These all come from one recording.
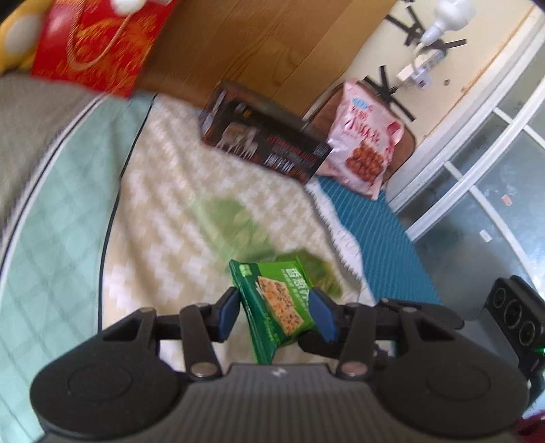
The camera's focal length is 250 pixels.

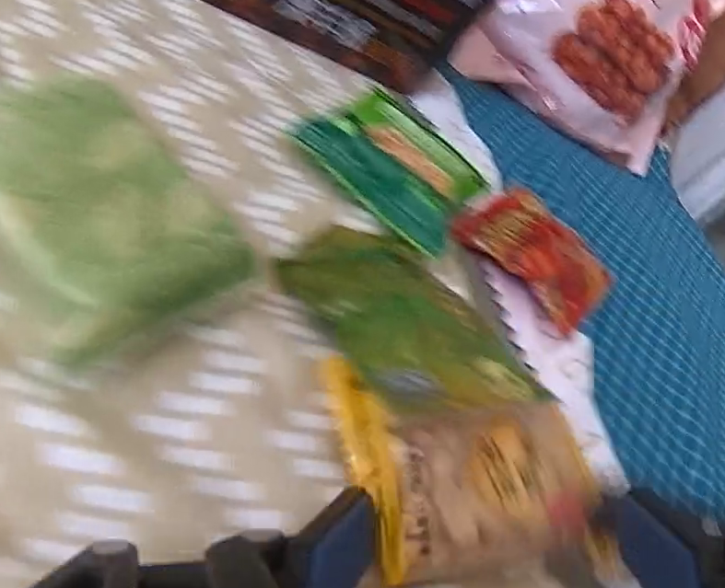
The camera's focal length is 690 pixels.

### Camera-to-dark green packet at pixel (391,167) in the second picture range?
Depth: 24.7 cm.

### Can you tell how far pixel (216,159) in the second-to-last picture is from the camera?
The depth is 32.0 cm.

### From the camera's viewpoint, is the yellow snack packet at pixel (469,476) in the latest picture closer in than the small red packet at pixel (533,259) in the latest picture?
yes

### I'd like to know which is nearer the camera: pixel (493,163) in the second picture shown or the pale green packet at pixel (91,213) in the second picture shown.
I'd say the pale green packet at pixel (91,213) in the second picture shown.

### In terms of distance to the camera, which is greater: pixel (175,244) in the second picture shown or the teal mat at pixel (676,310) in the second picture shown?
It would be the teal mat at pixel (676,310) in the second picture shown.

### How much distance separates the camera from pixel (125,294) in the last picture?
The depth is 13.8 cm.

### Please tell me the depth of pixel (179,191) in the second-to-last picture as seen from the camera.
24.2 cm.

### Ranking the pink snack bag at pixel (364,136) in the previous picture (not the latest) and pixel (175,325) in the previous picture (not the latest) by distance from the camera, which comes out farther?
The pink snack bag at pixel (364,136) in the previous picture (not the latest) is the more distant one.

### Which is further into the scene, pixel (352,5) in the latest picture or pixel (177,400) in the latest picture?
It's pixel (352,5) in the latest picture.

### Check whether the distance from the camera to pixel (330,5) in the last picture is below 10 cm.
no

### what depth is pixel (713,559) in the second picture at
About 8.7 cm from the camera.

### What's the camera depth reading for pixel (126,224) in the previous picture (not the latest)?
That's 17.5 cm.

